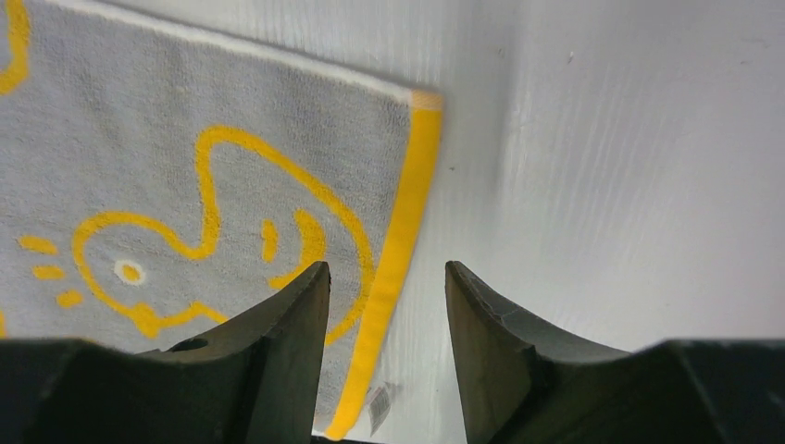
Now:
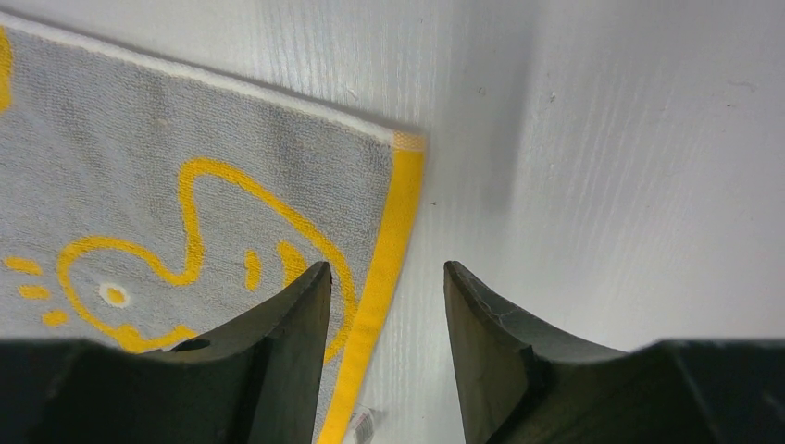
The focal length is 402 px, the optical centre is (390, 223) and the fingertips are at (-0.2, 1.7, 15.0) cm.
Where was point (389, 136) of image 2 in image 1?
[407, 95]
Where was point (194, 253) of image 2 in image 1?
[211, 225]
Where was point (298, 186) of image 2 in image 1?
[316, 150]
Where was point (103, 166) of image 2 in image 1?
[120, 138]
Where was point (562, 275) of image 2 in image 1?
[577, 240]
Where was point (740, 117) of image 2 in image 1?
[752, 74]
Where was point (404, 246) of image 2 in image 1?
[421, 209]
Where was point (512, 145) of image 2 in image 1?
[529, 107]
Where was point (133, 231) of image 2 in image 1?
[149, 204]
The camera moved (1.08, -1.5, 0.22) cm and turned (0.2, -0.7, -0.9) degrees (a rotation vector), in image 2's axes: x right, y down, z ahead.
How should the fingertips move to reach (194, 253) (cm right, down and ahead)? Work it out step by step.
In image 1: (211, 225)
Lens distortion: small
Without the rotation = (211, 225) rotated by (-0.2, 0.7, 0.9) degrees = (217, 224)
Shift in y = 224 − 253 = -29 px
Pixels from centre = 224 − 223 = 1 px
Depth = (focal length × move down − pixels from centre × move ahead) / shift = (402 × (-1.5) − 1 × 0.22) / (-29) = (-603 − 0.22) / (-29) = -603.22 / (-29) = 20.8 cm
Right of the camera = (x − centre x) × depth / focal length = (194 − 390) × 20.8 / 402 = -10.1 cm
Down from the camera = (y − centre y) × depth / focal length = (253 − 223) × 20.8 / 402 = 1.6 cm
Offset = (right, down, depth) − fingertips = (-10.1, 1.6, 20.8) − (-0.2, 1.7, 15.0) = (-9.9, -0.1, 5.8) cm
Between the fingers? no
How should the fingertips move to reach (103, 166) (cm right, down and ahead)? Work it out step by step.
In image 1: (120, 138)
Lens distortion: small
Without the rotation = (120, 138) rotated by (-0.2, 0.7, 0.9) degrees = (129, 136)
Shift in y = 136 − 166 = -30 px
Pixels from centre = 136 − 223 = -87 px
Depth = (focal length × move down − pixels from centre × move ahead) / shift = (402 × (-1.5) − (-87) × 0.22) / (-30) = (-603 − (-19.14)) / (-30) = -583.86 / (-30) = 19.5 cm
Right of the camera ≈ -14.1 cm
Down from the camera ≈ -2.8 cm
Offset = (right, down, depth) − fingertips = (-14.1, -2.8, 19.5) − (-0.2, 1.7, 15.0) = (-13.9, -4.5, 4.5) cm
Between the fingers? no
